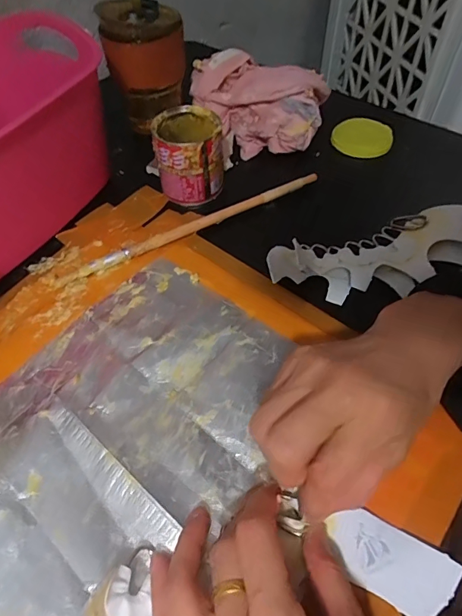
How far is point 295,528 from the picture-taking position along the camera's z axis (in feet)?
0.805

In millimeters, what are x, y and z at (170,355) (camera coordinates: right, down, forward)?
(-46, 36, 313)

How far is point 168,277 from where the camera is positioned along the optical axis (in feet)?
1.172

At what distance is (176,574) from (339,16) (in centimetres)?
74.9

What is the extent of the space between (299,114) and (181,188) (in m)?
0.148

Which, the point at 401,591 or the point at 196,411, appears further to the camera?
the point at 196,411

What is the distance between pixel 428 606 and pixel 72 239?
375 mm

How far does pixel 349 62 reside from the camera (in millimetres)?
683

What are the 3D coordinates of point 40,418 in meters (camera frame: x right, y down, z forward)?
(-0.131, 0.076, 0.285)

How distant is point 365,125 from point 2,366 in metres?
0.424

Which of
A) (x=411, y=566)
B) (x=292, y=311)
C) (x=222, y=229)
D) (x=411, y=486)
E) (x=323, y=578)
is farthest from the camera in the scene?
(x=222, y=229)

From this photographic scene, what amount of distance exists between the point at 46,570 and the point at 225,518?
10.4 cm

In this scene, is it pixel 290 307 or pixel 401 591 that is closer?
pixel 401 591

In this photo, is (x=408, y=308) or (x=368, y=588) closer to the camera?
(x=368, y=588)

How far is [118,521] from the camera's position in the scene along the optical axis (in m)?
0.251

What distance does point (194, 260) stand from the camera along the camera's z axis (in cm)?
37.0

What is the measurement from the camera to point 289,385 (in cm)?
22.7

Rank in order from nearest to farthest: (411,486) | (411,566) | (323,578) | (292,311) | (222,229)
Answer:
1. (323,578)
2. (411,566)
3. (411,486)
4. (292,311)
5. (222,229)

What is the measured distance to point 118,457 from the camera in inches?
10.56

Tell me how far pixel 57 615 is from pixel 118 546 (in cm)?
4.2

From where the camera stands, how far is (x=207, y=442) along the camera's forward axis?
10.98 inches

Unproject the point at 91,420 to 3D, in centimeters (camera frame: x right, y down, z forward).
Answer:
(-9.5, 7.6, 28.4)

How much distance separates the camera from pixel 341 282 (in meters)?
0.346
